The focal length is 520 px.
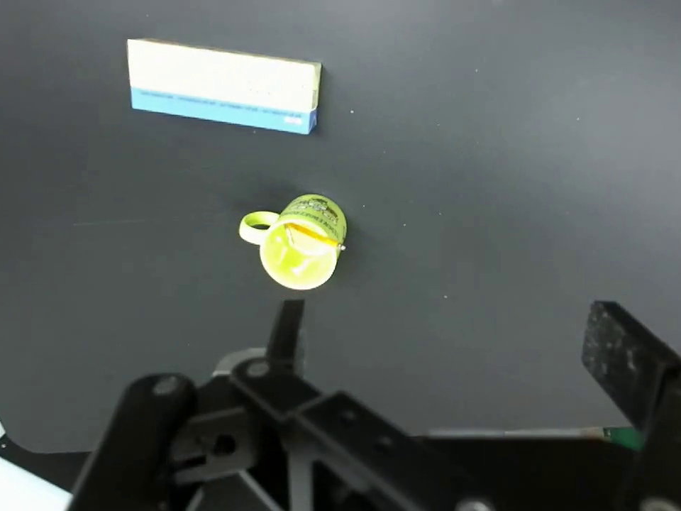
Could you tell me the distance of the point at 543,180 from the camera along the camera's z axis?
0.603m

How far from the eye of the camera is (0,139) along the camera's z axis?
68.7 centimetres

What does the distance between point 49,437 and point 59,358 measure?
180 millimetres

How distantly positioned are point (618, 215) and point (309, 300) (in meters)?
0.401

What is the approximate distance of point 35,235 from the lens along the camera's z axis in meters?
0.739

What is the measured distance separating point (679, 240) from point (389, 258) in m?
0.345

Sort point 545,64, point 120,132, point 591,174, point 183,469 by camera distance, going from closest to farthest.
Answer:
1. point 183,469
2. point 545,64
3. point 591,174
4. point 120,132

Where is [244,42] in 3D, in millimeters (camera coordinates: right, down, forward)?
(-108, -240, 591)

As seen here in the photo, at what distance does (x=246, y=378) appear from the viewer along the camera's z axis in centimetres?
11.2

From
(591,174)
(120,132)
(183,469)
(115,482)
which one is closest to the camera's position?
(115,482)

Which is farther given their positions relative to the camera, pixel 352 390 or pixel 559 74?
pixel 352 390

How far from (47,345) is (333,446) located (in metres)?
0.871

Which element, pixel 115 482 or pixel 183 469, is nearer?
pixel 115 482

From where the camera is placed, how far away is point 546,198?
2.004 ft

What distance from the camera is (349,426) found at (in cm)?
9.0

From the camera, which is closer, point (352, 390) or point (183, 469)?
point (183, 469)

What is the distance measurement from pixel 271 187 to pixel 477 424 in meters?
0.453

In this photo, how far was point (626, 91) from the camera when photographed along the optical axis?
0.552m

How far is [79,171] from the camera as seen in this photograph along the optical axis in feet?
2.260

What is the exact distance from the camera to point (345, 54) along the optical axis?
1.902 feet

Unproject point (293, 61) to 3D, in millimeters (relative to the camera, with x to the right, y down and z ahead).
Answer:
(-50, -207, 558)

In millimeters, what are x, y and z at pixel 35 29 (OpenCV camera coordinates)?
(-358, -266, 622)

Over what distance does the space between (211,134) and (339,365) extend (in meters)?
0.364
